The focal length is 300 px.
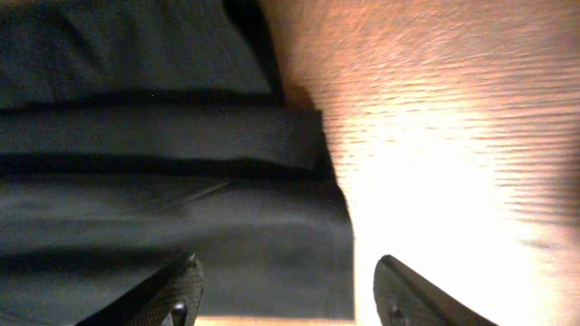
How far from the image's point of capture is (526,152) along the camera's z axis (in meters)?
0.12

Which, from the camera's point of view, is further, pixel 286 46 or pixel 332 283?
pixel 332 283

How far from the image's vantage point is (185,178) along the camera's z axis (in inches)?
4.88

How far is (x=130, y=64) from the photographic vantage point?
0.349 feet

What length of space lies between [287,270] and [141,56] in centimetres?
11.1

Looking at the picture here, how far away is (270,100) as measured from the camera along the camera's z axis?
0.358 feet

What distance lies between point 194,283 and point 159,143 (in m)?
0.06

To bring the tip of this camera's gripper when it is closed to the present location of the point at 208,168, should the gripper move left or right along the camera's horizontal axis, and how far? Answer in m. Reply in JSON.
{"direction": "left", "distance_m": 0.032}

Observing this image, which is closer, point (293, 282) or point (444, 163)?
point (444, 163)

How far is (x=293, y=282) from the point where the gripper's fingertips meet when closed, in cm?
5.6

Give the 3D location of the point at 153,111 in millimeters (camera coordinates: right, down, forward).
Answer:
(-52, -19, 114)

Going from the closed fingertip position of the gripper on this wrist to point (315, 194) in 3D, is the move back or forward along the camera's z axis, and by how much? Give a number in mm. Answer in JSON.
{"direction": "forward", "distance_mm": 30}

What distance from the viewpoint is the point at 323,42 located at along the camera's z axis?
10.1 cm

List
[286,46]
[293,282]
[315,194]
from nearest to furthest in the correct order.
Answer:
[286,46], [315,194], [293,282]

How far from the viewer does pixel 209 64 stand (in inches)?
4.11

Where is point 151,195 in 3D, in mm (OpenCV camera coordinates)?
(-58, 14, 126)

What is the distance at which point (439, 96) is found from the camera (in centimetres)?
10.8

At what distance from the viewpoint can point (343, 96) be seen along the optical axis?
0.11 meters

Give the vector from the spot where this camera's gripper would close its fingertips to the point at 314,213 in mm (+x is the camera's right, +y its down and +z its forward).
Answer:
(12, -13, 33)

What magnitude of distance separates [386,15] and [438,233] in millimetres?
96

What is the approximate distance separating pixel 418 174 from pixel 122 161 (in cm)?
12.3

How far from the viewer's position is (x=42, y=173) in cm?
12.7

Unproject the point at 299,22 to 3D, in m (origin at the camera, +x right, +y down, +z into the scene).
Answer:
(0.004, -0.047, 0.099)

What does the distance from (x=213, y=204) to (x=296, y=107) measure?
55 millimetres

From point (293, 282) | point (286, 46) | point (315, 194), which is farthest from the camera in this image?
point (293, 282)

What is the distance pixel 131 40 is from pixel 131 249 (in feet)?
0.31

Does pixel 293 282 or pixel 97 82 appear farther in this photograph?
pixel 293 282
